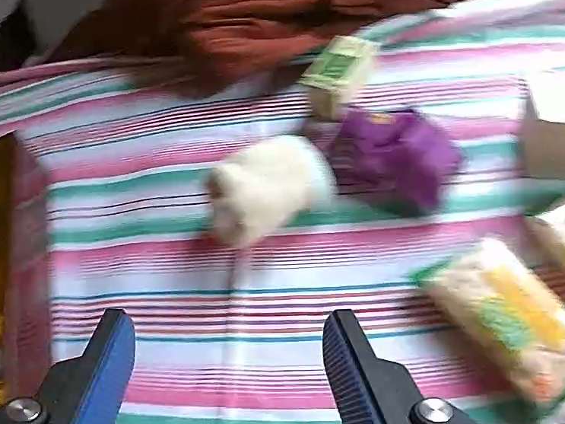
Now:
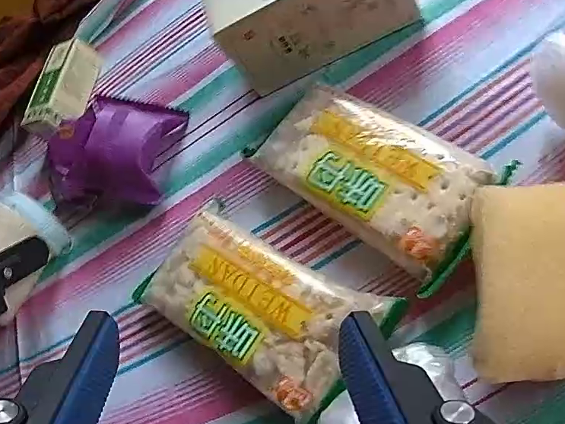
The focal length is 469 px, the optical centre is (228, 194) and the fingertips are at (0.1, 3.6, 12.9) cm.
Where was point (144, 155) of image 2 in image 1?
[441, 173]
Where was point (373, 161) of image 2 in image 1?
out of view
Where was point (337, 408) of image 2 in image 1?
out of view
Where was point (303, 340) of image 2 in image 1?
[559, 352]
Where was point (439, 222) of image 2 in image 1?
out of view
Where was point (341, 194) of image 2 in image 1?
out of view
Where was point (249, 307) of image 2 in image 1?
[526, 318]
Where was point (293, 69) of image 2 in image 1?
[556, 170]
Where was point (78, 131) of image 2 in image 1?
[393, 124]
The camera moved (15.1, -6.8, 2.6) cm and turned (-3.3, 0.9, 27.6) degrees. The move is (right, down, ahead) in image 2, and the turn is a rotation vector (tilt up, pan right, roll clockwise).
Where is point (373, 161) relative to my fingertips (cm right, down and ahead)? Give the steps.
Match in image 1: out of view, so can't triangulate
Depth by eye ≈ 17.7 cm
Right of the camera ≈ 5.7 cm
Down from the camera ≈ -1.3 cm
Offset = (right, down, depth) − fingertips = (5.7, -1.3, 17.7) − (0.1, 3.6, 12.9) = (5.6, -4.9, 4.8) cm
Would closing now pinch that exact spot? no
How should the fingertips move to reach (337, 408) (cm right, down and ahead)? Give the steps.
Match in image 1: out of view, so can't triangulate
Depth by eye ≈ 14.5 cm
Right of the camera ≈ 3.7 cm
Down from the camera ≈ 7.3 cm
Offset = (right, down, depth) − fingertips = (3.7, 7.3, 14.5) − (0.1, 3.6, 12.9) = (3.6, 3.7, 1.6) cm
Would closing now pinch that exact spot? no
